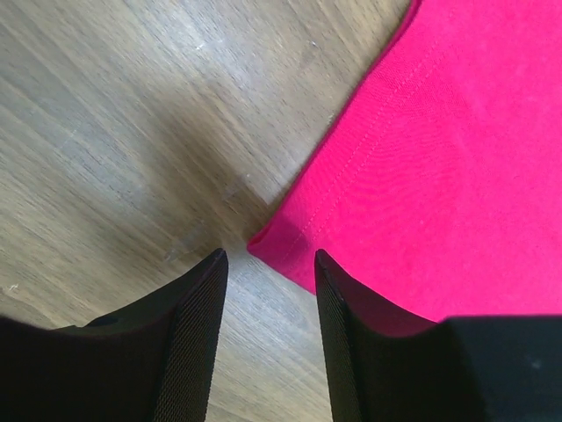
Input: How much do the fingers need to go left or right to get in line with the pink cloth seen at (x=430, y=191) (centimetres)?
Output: right: 8.0
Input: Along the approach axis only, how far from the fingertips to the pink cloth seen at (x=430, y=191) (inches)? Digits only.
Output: 1.5
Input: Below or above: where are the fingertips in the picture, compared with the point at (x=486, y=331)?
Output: above
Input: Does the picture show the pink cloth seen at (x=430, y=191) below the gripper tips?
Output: no
